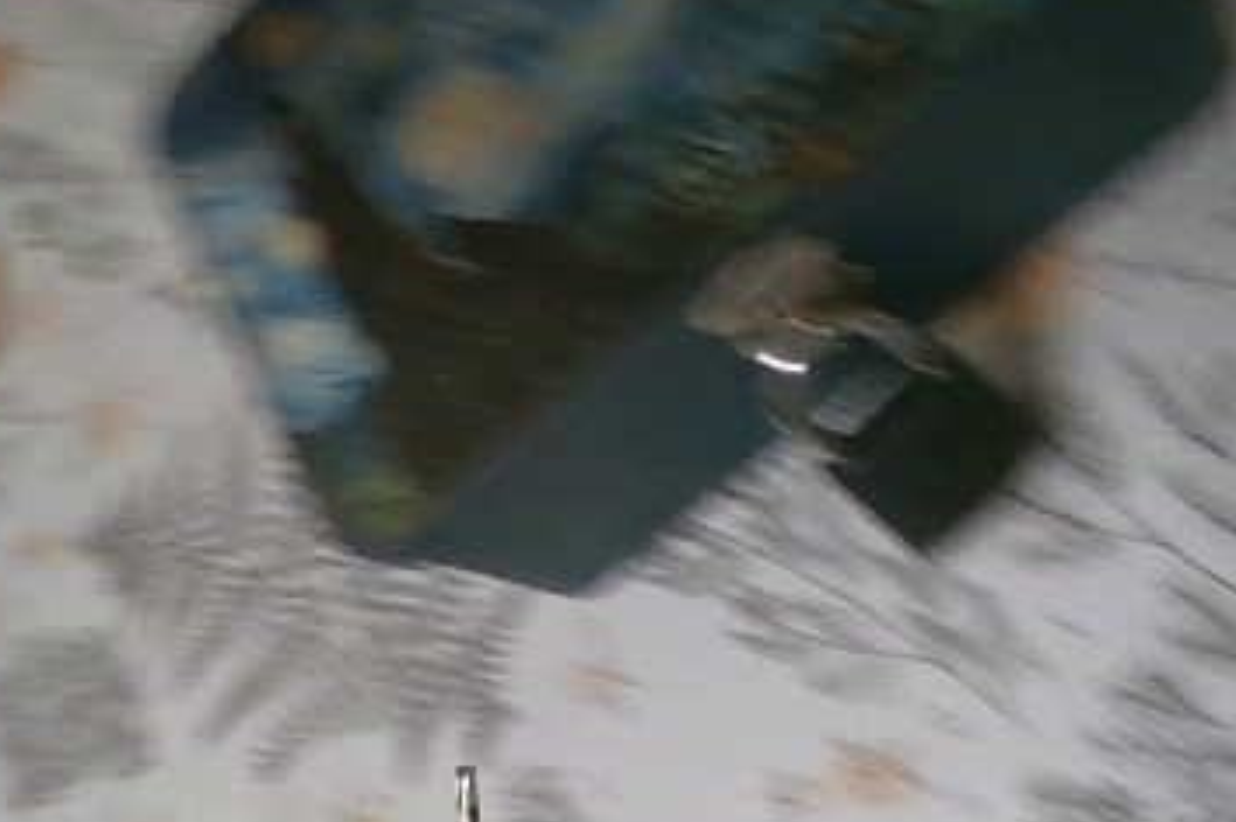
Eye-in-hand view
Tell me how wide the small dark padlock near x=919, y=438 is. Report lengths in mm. The physical width of the small dark padlock near x=919, y=438 comes out to 26 millimeters.
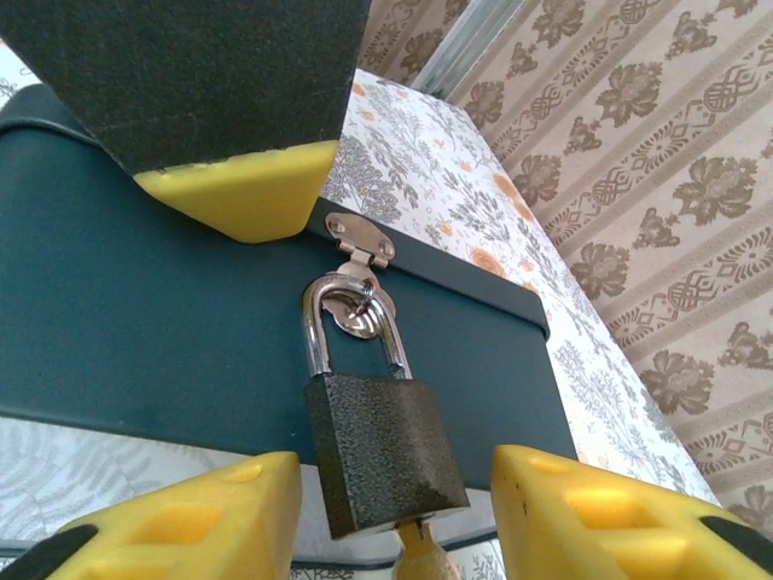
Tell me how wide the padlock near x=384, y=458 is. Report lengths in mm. The physical width of the padlock near x=384, y=458 comes out to 26 millimeters.
